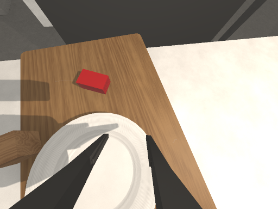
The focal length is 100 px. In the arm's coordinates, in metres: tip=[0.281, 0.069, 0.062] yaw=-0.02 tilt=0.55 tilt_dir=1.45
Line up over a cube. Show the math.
Cube: pixel (18, 146)
Going straight down, the gripper lands at: (128, 135)
Gap right in the picture ≈ -0.130 m
Gap up in the picture ≈ -0.016 m
Picture right, in the arm's axes = (cos(yaw), sin(yaw)) = (cos(-0.02), sin(-0.02)) = (1.000, -0.020)
Picture up, in the arm's axes = (-sin(yaw), cos(yaw)) = (0.020, 1.000)
Move = gap right × picture right + gap up × picture up = -0.130 × (1.000, -0.020) + (-0.016) × (0.020, 1.000) = (-0.130, -0.013) m
Goal = tip + move = (0.281, 0.069) + (-0.130, -0.013) = (0.151, 0.056) m
Distance to move = √((-0.130)² + (-0.013)²) = 0.131 m
Lined up before the move (within 0.02 m)? 0.131 ≥ 0.02, so no
